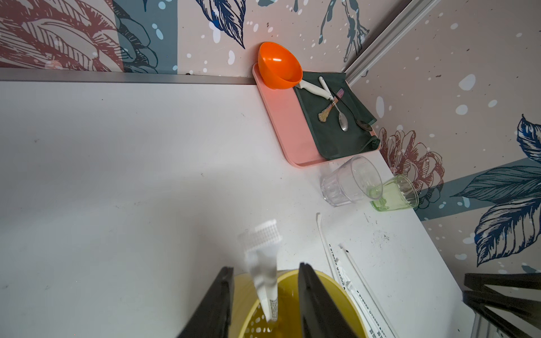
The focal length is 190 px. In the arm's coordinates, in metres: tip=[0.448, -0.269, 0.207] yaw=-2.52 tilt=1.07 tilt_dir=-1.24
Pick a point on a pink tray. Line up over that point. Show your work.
Pink tray: pixel (280, 117)
Going straight down, the gripper lands at: (196, 280)
Offset right in the picture ~ 0.132 m
Offset up in the picture ~ 0.306 m
Picture right, in the arm's axes = (cos(yaw), sin(yaw)) = (cos(-2.52), sin(-2.52)) = (-0.813, -0.582)
Picture up, in the arm's axes = (-sin(yaw), cos(yaw)) = (0.582, -0.813)
Move = offset right * picture right + offset up * picture up = 0.132 * (-0.813, -0.582) + 0.306 * (0.582, -0.813) = (0.071, -0.326) m
New position = tip + move = (0.448, -0.269) + (0.071, -0.326) = (0.519, -0.595) m
Distance to move = sqrt(0.071**2 + (-0.326)**2) = 0.334 m
Lined up before the move (within 0.02 m)? 0.334 >= 0.02, so no
